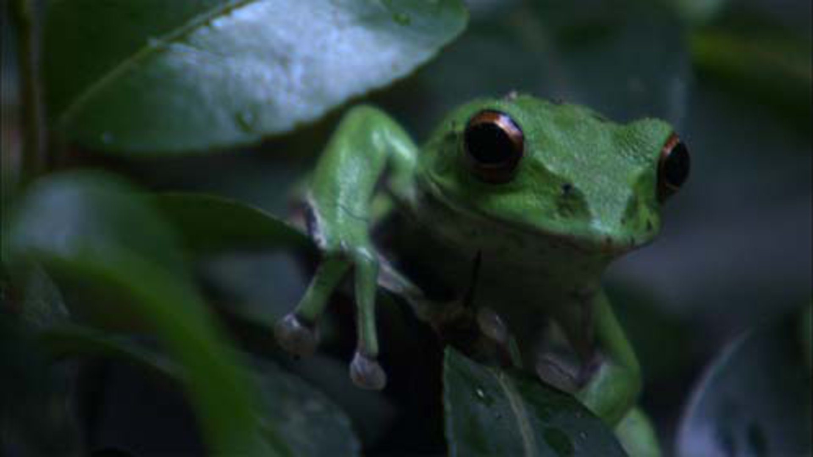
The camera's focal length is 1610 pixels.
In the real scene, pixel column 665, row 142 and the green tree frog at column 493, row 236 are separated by 1.7 centimetres, point to point.
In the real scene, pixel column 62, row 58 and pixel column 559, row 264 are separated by 4.5 centimetres, point to point.
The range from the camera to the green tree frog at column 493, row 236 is 13.7 centimetres.
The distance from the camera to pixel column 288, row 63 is 13.0 centimetres.
